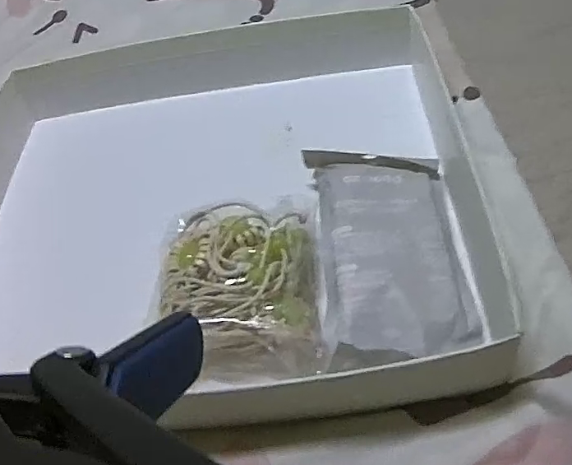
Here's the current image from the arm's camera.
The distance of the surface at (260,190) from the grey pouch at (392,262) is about 11.1 cm.
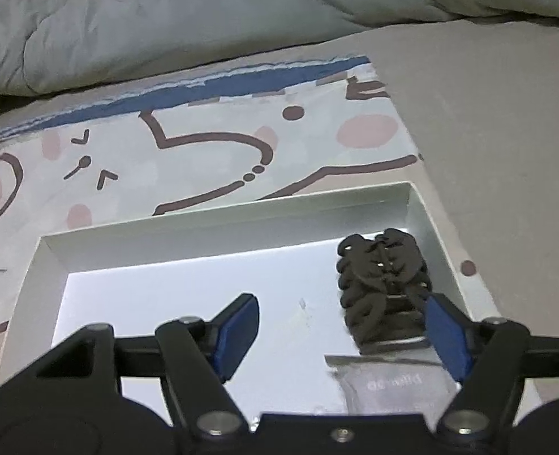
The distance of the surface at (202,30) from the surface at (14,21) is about 36.8 cm.
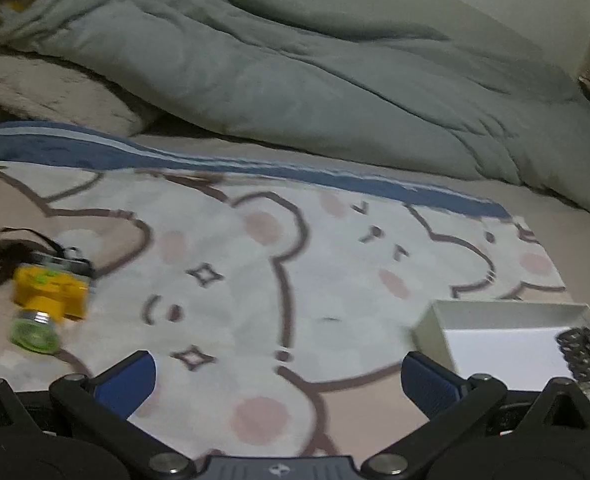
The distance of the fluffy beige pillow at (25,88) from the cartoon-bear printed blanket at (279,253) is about 44.4 cm.
